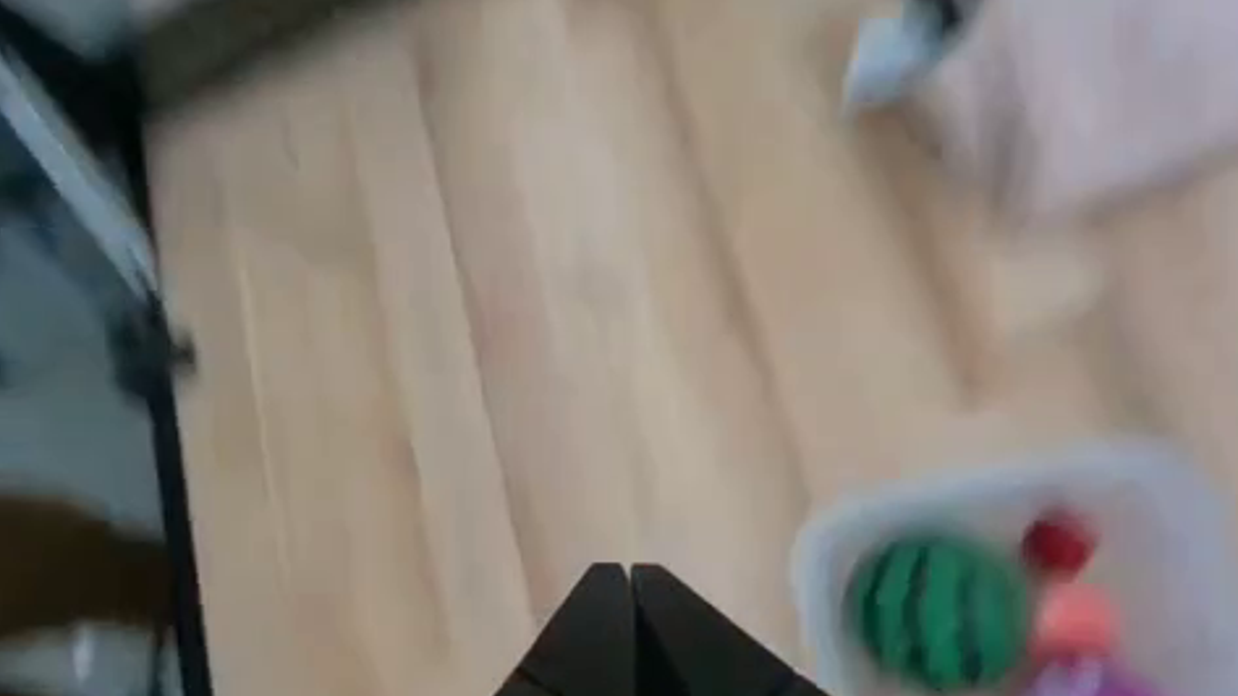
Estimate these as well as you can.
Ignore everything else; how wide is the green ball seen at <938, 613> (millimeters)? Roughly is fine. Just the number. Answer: 60
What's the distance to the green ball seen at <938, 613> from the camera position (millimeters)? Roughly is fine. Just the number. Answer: 277
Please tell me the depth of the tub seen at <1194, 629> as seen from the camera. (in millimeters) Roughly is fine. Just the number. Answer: 301
